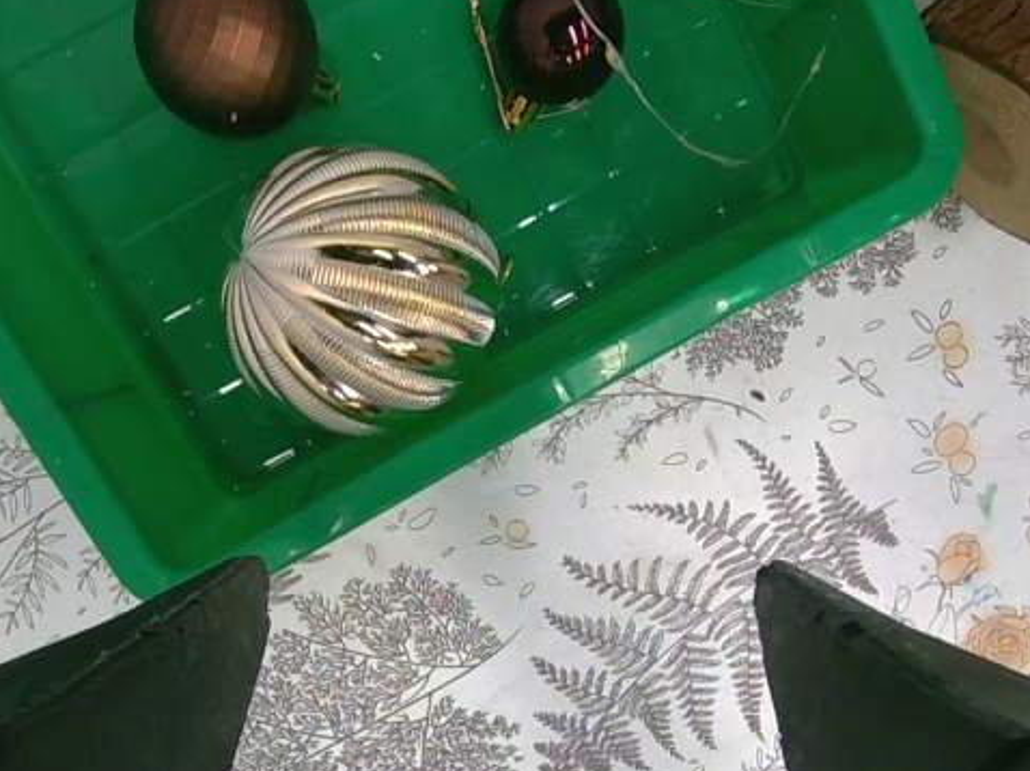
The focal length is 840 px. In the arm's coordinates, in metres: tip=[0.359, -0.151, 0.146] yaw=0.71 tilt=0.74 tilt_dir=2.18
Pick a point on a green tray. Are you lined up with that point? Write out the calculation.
Green tray: at (63, 214)
Where the gripper would land, going straight down: (472, 469)
Error right in the image: about -0.124 m
Error up in the image: about 0.079 m
Image right, in the arm's axes = (cos(yaw), sin(yaw)) = (cos(0.71), sin(0.71)) = (0.758, 0.652)
Image up, in the arm's axes = (-sin(yaw), cos(yaw)) = (-0.652, 0.758)
Move = error right * image right + error up * image up = -0.124 * (0.758, 0.652) + 0.079 * (-0.652, 0.758) = (-0.146, -0.021) m
Target = tip + move = (0.359, -0.151) + (-0.146, -0.021) = (0.213, -0.172) m
Distance to move = sqrt((-0.146)^2 + (-0.021)^2) = 0.148 m
Lined up (within 0.02 m)? 0.148 >= 0.02, so no
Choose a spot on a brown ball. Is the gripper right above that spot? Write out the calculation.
Brown ball: at (225, 24)
Where the gripper would land, going straight down: (472, 469)
Error right in the image: about -0.066 m
Error up in the image: about 0.121 m
Image right, in the arm's axes = (cos(yaw), sin(yaw)) = (cos(0.71), sin(0.71)) = (0.758, 0.652)
Image up, in the arm's axes = (-sin(yaw), cos(yaw)) = (-0.652, 0.758)
Move = error right * image right + error up * image up = -0.066 * (0.758, 0.652) + 0.121 * (-0.652, 0.758) = (-0.129, 0.049) m
Target = tip + move = (0.359, -0.151) + (-0.129, 0.049) = (0.230, -0.102) m
Distance to move = sqrt((-0.129)^2 + 0.049^2) = 0.138 m
Lined up (within 0.02 m)? 0.138 >= 0.02, so no
